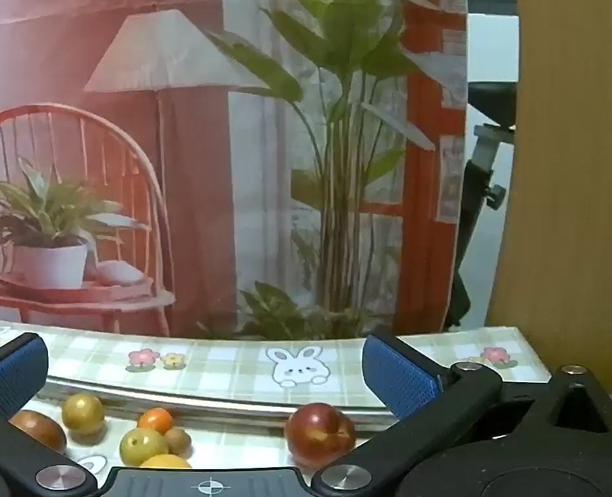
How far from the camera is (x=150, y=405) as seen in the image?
486mm

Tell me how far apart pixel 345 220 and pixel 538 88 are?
375 millimetres

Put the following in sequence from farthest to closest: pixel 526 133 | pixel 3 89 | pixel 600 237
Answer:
1. pixel 3 89
2. pixel 526 133
3. pixel 600 237

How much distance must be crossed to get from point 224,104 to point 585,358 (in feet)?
2.067

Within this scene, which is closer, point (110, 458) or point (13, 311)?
point (110, 458)

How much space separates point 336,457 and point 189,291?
0.486 meters

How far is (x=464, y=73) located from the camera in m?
0.717

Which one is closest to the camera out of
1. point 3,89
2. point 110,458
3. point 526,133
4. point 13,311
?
point 110,458

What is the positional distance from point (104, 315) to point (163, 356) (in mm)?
276

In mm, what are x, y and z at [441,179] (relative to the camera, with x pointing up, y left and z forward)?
(111, -228, 782)

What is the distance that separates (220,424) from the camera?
0.494m

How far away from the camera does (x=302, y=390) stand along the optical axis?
0.556 m

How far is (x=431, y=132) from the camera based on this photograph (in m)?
0.750

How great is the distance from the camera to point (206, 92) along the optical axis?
691mm

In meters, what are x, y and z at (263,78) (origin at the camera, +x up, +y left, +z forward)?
(0.253, 0.058, 0.693)

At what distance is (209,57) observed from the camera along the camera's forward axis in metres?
0.671

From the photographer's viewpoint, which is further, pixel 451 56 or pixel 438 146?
pixel 438 146

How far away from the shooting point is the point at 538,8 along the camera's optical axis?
508 millimetres

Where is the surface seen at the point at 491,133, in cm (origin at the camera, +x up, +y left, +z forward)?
(23.4, -40.4, 96.5)

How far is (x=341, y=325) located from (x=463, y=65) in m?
0.486

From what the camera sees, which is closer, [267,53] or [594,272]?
[594,272]

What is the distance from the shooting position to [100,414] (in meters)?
0.454

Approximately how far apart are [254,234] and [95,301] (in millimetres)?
313
